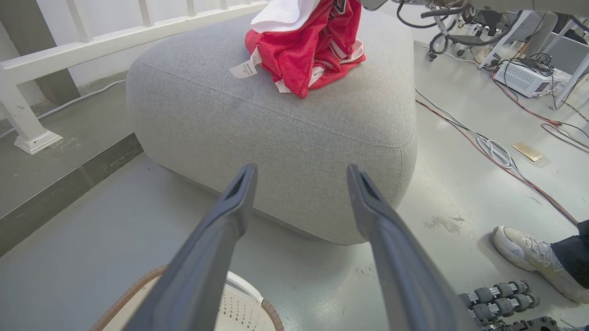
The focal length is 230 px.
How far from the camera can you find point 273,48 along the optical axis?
30.6 cm

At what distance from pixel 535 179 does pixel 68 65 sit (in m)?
1.62

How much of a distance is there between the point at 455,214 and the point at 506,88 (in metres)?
1.89

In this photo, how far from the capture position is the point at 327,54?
35.6 centimetres

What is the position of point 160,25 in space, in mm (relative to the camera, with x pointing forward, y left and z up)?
(689, 425, 422)

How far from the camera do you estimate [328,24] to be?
33.3 centimetres

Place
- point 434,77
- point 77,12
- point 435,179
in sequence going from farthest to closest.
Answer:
1. point 434,77
2. point 435,179
3. point 77,12

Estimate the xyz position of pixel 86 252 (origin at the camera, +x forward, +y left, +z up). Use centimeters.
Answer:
(42.4, 41.4, -18.8)

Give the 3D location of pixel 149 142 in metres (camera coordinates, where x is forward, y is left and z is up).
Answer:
(0.440, 0.289, 0.031)

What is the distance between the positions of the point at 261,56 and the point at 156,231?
43.1 cm

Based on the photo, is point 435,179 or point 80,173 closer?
point 80,173

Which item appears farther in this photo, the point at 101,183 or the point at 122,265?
the point at 101,183

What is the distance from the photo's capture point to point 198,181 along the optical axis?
457mm

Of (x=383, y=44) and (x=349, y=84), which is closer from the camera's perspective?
(x=349, y=84)

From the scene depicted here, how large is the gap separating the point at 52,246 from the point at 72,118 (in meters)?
0.35

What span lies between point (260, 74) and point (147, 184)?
16.95 inches

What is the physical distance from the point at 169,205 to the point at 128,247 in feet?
0.38

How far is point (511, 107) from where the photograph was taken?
1490 millimetres

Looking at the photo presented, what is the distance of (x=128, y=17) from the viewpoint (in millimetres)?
760

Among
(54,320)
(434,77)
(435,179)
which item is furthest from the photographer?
(434,77)

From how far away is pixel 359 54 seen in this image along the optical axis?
40.4 cm

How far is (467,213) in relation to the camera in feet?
2.26

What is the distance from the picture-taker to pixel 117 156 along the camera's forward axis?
560 millimetres
